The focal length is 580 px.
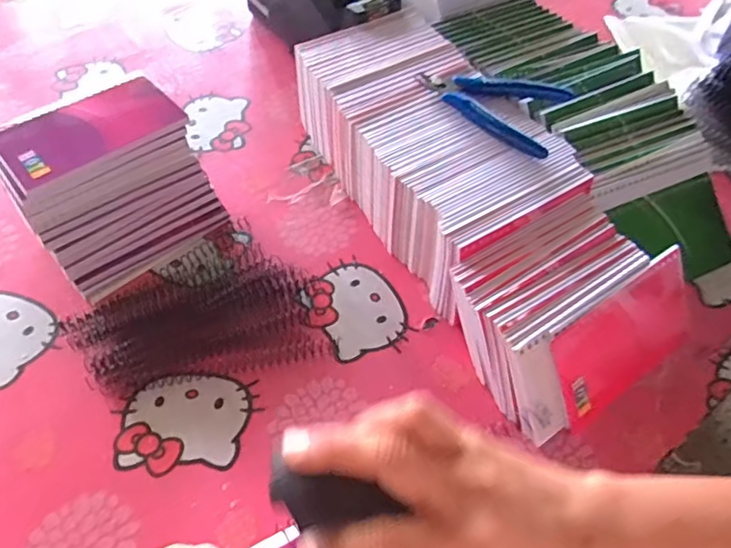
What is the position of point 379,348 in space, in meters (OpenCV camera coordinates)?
(0.009, 0.055, 0.429)

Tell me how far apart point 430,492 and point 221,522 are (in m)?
0.168

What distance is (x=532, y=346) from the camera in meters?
0.369

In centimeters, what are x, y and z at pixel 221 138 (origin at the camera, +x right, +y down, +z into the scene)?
(-13.8, -12.9, 54.4)

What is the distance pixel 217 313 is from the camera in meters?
0.427

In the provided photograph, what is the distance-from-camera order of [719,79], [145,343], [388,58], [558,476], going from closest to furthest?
[558,476]
[145,343]
[388,58]
[719,79]

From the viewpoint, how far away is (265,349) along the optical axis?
0.418 meters

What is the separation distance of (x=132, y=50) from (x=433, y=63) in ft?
1.111

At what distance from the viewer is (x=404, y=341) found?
43.4 centimetres

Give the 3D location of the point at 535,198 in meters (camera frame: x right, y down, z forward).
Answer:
(0.122, -0.055, 0.422)

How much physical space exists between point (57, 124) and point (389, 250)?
0.906ft

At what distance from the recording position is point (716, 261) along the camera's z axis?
0.492 m

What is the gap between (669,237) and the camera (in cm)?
48.5

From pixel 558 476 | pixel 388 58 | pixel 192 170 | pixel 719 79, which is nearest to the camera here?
pixel 558 476

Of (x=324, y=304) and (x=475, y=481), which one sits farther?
(x=324, y=304)

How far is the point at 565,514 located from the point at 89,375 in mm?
304

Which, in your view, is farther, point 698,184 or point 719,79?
point 719,79

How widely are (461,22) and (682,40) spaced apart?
0.865 feet

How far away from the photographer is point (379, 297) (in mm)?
454

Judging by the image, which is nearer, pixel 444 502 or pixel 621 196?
pixel 444 502

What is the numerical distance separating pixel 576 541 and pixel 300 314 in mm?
242

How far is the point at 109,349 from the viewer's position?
0.398m

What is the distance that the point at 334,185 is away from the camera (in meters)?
0.515
